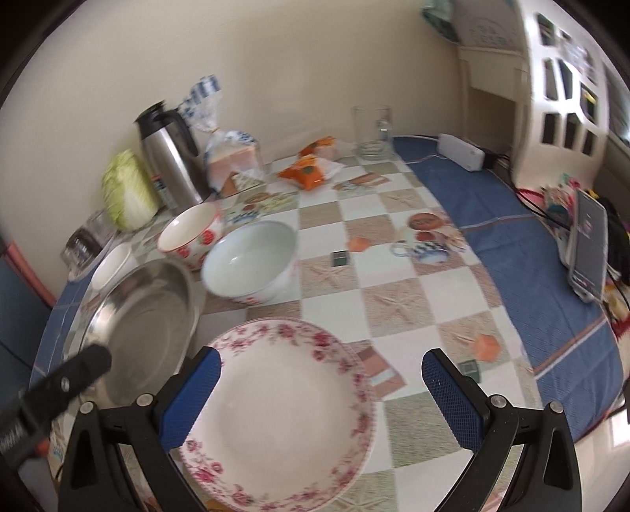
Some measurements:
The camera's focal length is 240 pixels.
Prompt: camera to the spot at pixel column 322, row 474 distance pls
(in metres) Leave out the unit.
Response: 0.141

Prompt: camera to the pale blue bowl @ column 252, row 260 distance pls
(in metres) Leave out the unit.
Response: 0.290

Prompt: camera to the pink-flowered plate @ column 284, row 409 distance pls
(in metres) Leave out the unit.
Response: 0.185

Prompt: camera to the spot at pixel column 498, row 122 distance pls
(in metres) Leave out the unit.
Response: 0.445

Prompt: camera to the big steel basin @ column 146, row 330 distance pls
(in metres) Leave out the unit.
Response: 0.244

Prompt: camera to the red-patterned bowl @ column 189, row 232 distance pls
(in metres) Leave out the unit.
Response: 0.366

